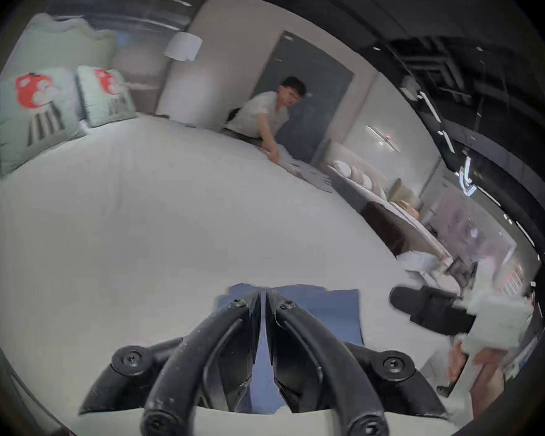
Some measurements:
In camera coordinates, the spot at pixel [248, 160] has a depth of 0.820 m.
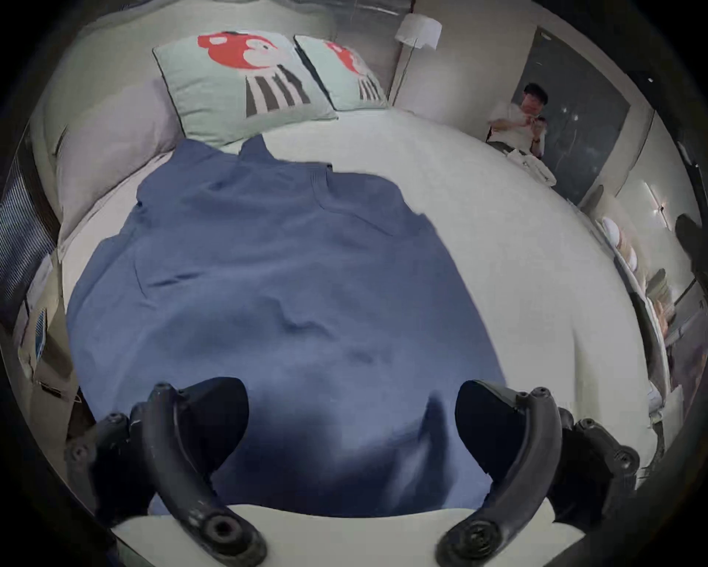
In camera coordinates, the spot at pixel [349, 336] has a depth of 0.136 m.
